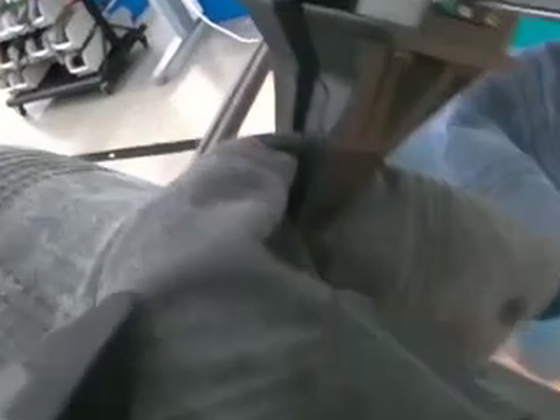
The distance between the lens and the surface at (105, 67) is 349.3 cm.
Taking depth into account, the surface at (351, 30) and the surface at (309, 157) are 3.8 cm apart.
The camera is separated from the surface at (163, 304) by 10.1 cm.
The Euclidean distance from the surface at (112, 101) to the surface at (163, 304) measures 346.2 cm.
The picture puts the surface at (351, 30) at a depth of 16.3 cm.
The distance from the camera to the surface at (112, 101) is 334.5 cm.
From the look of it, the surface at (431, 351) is 8.0 cm from the camera.
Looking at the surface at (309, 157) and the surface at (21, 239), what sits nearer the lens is the surface at (21, 239).
